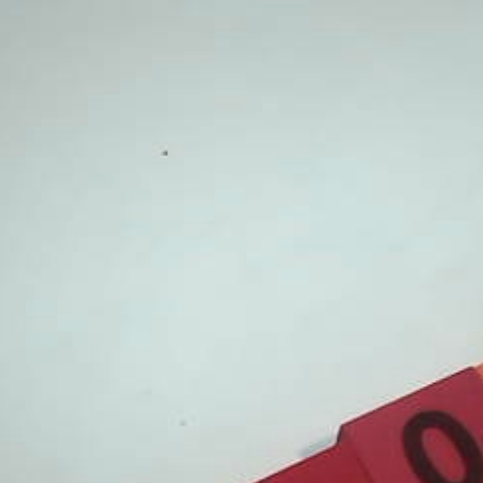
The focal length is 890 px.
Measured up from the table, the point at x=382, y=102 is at 0.000 m.
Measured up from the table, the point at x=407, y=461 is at 0.050 m.
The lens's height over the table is 0.338 m.
